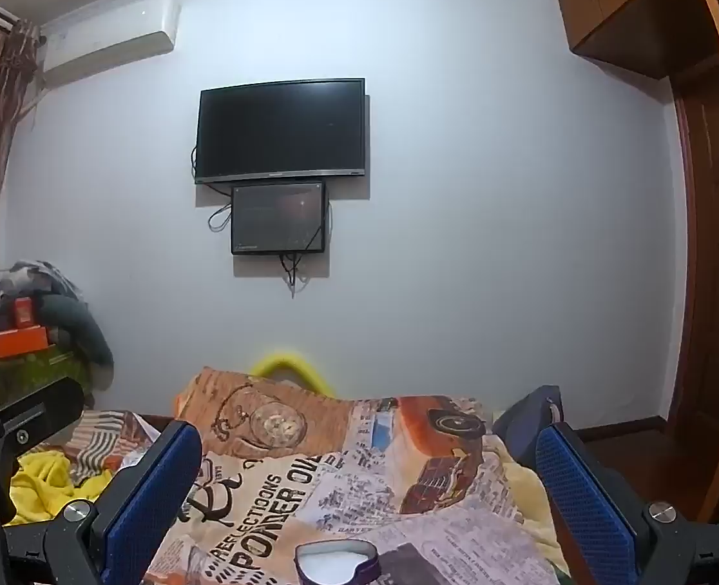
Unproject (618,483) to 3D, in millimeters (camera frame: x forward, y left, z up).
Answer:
(81, -70, -50)

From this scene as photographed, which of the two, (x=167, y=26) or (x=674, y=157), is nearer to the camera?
(x=167, y=26)

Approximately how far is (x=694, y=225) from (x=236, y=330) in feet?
7.738

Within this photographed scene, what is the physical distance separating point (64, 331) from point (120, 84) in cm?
126.1

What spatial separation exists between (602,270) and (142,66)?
251.9 centimetres

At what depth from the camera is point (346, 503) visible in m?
0.536

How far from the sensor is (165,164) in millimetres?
1625

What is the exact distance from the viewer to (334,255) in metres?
1.667

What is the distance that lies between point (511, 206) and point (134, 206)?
5.679 ft

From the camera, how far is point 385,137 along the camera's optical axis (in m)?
1.629

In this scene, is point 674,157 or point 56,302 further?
point 674,157

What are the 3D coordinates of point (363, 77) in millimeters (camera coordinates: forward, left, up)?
(1604, -16, 967)

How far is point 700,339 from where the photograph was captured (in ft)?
4.846

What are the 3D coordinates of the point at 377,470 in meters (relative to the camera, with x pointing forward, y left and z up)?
(0.697, -0.034, -0.334)

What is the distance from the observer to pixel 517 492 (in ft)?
2.034

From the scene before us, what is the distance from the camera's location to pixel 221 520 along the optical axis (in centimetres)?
47.4

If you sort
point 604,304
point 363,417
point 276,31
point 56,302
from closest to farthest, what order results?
1. point 363,417
2. point 56,302
3. point 276,31
4. point 604,304

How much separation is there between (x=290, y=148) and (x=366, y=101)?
15.55 inches

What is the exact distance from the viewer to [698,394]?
1.447 m

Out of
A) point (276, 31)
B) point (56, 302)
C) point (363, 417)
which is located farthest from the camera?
point (276, 31)

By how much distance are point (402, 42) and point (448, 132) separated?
1.648 ft

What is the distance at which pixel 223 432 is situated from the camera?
79.3 cm
